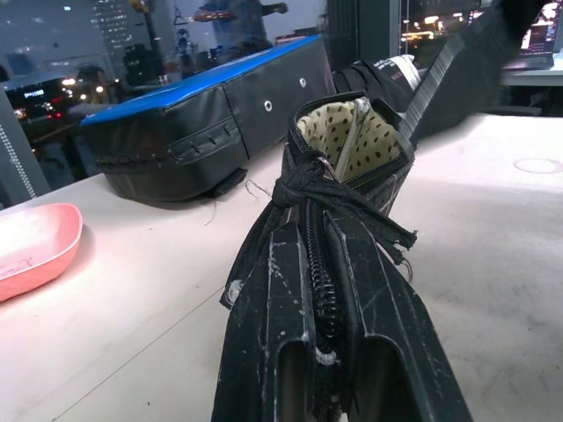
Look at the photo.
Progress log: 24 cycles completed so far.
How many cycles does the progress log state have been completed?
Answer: 24 cycles
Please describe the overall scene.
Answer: A black gripper is working above a pale tabletop, holding a dark zippered item with a cream, dark-dotted lining. A pink container sits to the left, and a large black padded object with a blue surface lies behind. City lights are visible through the windows in the background.
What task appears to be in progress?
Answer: The gripper appears to be handling a dark zippered item, possibly to open or close it.
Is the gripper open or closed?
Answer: The gripper's jaws are nearly closed, with the dark material of the zippered item held between them.
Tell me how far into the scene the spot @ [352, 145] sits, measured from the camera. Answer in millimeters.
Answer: about 174 mm
